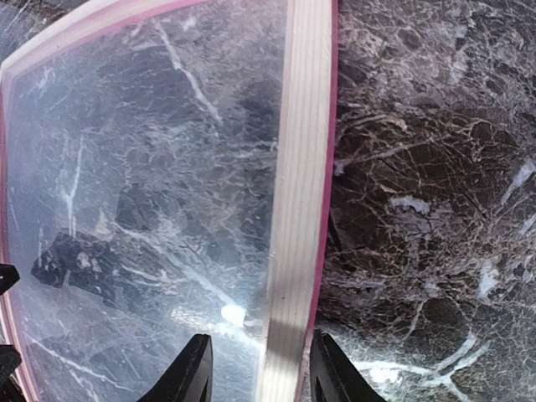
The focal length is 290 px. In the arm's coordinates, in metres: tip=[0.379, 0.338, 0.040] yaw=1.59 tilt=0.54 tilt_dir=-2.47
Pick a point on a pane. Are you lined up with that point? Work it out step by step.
Pane: pixel (142, 131)
Going straight down, the gripper lands at: (269, 336)
Gap right in the picture ≈ -0.074 m
Gap up in the picture ≈ 0.088 m
Picture right, in the arm's axes = (cos(yaw), sin(yaw)) = (cos(1.59), sin(1.59)) = (-0.019, 1.000)
Picture up, in the arm's axes = (-sin(yaw), cos(yaw)) = (-1.000, -0.019)
Move = gap right × picture right + gap up × picture up = -0.074 × (-0.019, 1.000) + 0.088 × (-1.000, -0.019) = (-0.087, -0.076) m
Goal = tip + move = (0.379, 0.338) + (-0.087, -0.076) = (0.292, 0.262) m
Distance to move = √((-0.087)² + (-0.076)²) = 0.116 m
Lined up (within 0.02 m)? 0.116 ≥ 0.02, so no
